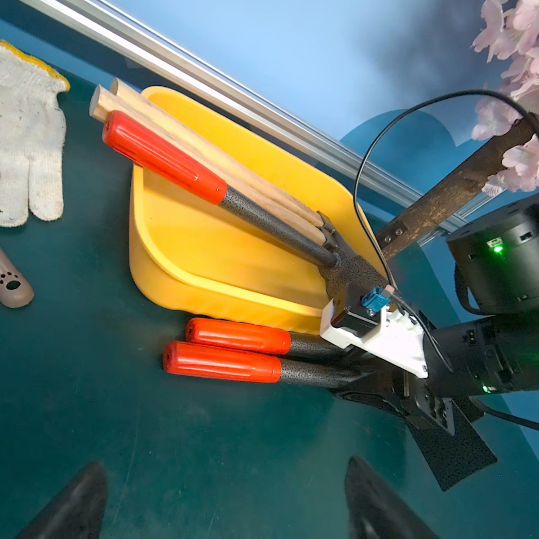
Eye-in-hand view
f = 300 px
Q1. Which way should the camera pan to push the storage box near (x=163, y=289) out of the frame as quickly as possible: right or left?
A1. right

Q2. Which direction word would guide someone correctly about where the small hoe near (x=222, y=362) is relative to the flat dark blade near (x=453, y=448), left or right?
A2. left

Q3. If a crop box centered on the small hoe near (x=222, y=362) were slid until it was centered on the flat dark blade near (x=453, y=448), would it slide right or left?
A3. right

